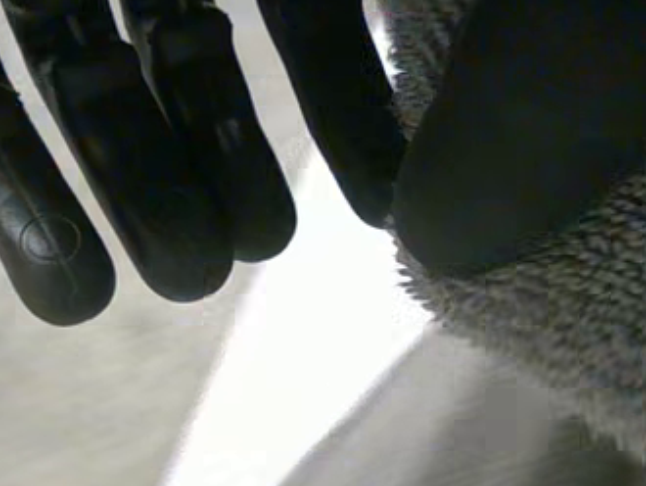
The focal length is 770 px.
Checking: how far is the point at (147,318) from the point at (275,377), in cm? Just about 17.6 cm.
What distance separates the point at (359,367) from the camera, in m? Roughly 0.377 m from the viewpoint.
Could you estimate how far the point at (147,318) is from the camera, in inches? About 24.1 in from the camera.
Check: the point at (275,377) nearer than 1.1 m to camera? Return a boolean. True
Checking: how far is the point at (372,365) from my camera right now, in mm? Roughly 366 mm from the viewpoint.
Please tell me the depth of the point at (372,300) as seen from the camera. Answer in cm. About 41.1 cm from the camera.
